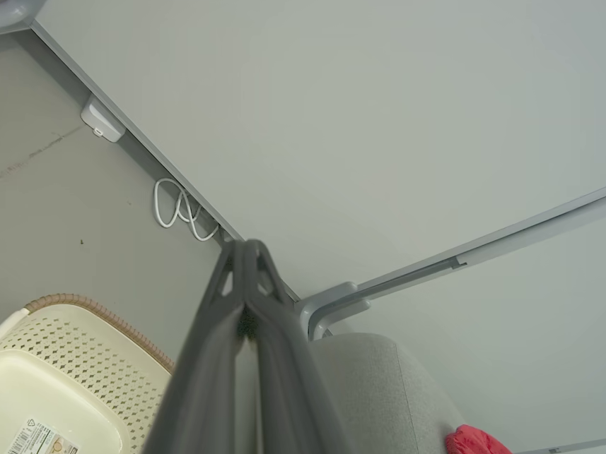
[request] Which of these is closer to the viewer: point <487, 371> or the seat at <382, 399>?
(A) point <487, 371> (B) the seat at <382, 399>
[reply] B
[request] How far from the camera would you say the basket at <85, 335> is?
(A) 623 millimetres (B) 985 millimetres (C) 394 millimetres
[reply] C
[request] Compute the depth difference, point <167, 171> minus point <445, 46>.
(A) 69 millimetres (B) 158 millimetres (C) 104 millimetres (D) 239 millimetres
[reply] D
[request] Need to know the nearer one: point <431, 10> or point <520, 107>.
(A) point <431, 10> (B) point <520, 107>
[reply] A
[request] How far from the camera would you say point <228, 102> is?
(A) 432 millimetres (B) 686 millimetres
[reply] B
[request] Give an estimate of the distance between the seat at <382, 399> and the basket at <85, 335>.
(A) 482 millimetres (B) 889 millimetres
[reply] A
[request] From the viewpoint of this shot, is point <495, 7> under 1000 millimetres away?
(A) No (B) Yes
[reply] B
